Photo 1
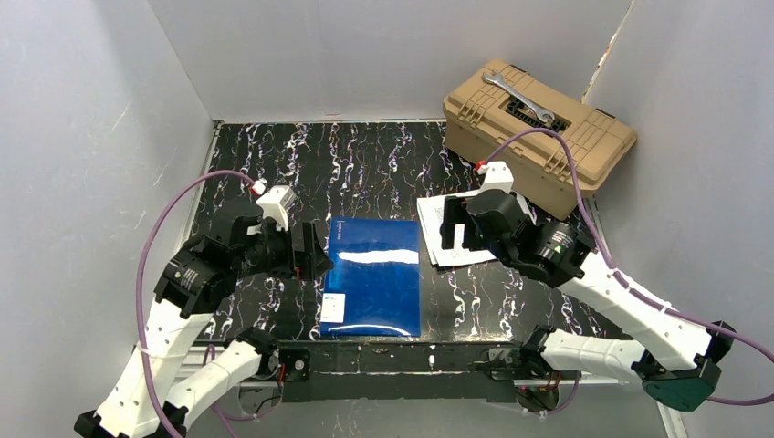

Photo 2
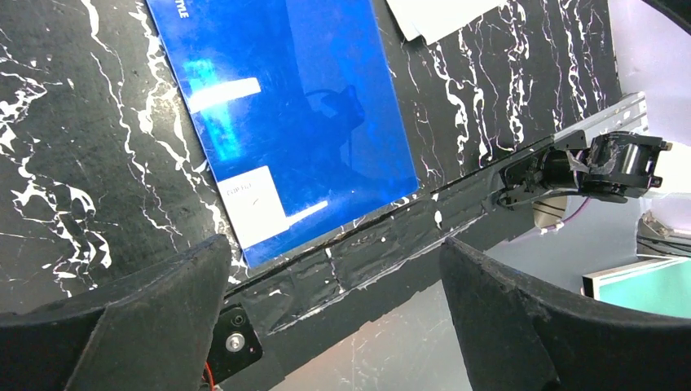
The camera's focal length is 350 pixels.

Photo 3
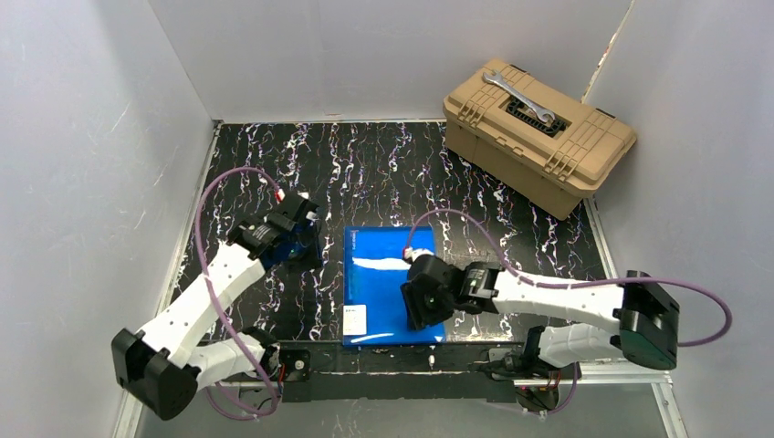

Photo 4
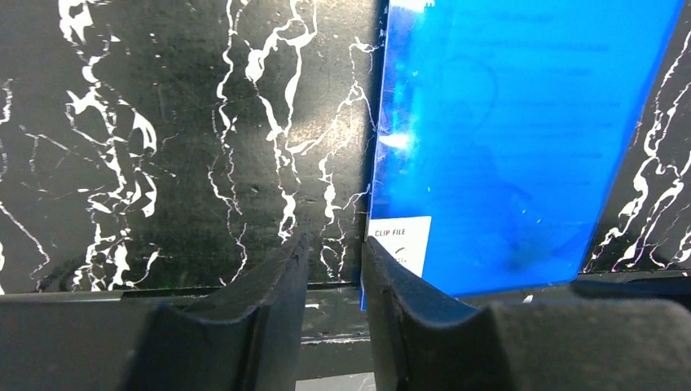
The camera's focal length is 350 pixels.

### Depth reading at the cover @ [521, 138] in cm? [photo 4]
Somewhere near 29.3 centimetres.

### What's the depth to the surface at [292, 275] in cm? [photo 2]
Around 40.8 centimetres.

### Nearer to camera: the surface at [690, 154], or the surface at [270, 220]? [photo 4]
The surface at [270, 220], by the look of it.

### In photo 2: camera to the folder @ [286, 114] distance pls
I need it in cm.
About 37.9 centimetres from the camera.

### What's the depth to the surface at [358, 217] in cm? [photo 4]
Approximately 30.1 centimetres.

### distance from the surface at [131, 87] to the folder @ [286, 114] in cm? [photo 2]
Just about 14.7 centimetres.

